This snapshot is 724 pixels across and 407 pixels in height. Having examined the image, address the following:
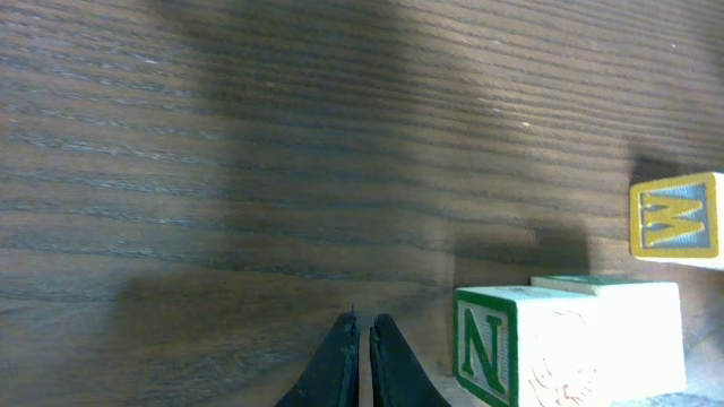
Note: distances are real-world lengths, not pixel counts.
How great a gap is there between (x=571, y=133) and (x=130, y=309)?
157 millimetres

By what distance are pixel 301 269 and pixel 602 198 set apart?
0.396 feet

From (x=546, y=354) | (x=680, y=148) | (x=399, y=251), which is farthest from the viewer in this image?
(x=680, y=148)

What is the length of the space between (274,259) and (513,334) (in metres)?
0.065

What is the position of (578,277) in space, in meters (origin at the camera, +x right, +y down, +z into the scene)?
(0.073, 0.025, 0.125)

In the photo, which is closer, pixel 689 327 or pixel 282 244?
pixel 282 244

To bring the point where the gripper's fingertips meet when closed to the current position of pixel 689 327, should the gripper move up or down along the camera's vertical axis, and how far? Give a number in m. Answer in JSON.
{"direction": "down", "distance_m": 0.018}

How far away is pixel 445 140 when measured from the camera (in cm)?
12.3

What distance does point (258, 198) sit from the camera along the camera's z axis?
102mm

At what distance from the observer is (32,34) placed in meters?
0.088

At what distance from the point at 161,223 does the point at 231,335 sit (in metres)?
0.034

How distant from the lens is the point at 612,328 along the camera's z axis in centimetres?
9.9

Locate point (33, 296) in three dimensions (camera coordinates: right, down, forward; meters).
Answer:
(-0.076, 0.021, 0.083)

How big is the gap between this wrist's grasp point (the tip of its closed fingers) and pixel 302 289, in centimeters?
2.1

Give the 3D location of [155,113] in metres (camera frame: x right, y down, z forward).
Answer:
(-0.055, -0.024, 0.095)

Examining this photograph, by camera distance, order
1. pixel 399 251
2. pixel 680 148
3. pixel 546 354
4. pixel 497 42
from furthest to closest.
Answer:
pixel 680 148 → pixel 497 42 → pixel 399 251 → pixel 546 354

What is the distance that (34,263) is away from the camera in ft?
0.275

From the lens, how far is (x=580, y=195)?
0.461ft

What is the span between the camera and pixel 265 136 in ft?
0.341

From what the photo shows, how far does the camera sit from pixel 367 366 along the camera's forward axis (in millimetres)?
107

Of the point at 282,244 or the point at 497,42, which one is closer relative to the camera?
the point at 282,244

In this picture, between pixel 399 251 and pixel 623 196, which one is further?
pixel 623 196

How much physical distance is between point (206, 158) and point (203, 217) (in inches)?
0.62

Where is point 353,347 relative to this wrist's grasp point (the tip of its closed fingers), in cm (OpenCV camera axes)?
(-0.2, -0.3, -1.6)

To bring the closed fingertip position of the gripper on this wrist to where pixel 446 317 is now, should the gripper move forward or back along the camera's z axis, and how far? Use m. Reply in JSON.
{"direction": "forward", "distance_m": 0.021}

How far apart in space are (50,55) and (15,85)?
0.034 ft

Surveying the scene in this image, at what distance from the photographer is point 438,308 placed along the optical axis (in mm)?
116
